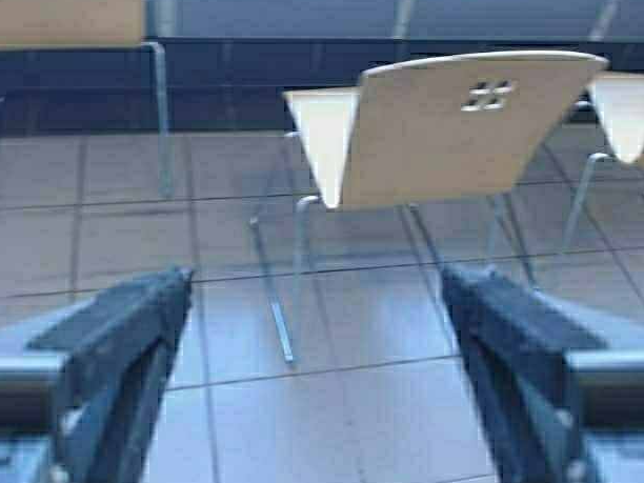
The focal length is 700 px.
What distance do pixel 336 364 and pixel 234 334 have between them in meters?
0.24

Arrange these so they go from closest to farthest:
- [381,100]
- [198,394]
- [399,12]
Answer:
[381,100] → [198,394] → [399,12]

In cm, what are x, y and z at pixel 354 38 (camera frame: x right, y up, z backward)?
(9.5, 60.6, -207.5)

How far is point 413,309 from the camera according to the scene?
168.5 centimetres

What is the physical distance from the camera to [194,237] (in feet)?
5.64

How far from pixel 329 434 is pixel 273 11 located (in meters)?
1.18

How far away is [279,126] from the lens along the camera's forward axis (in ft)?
6.70

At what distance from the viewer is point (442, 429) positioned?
1.48 m

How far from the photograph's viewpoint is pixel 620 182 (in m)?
2.02

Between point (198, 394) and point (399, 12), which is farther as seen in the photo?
point (399, 12)

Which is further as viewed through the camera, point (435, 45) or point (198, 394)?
point (435, 45)

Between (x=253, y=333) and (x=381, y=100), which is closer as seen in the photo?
(x=381, y=100)

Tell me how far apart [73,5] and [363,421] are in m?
1.02

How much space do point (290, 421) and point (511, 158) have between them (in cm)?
70.3

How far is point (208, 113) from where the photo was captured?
6.703 ft

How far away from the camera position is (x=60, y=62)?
191.8 centimetres

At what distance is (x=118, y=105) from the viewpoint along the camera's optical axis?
2.02 meters

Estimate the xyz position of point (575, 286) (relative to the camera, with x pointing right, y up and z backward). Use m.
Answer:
(0.633, -0.113, -1.725)

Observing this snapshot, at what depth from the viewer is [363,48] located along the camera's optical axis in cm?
210.5

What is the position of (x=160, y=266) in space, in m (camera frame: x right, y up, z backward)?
(-0.385, -0.060, -1.652)

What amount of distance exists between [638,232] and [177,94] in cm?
137.7

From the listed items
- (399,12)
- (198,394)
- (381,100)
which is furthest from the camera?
(399,12)

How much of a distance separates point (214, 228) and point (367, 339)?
1.563 ft
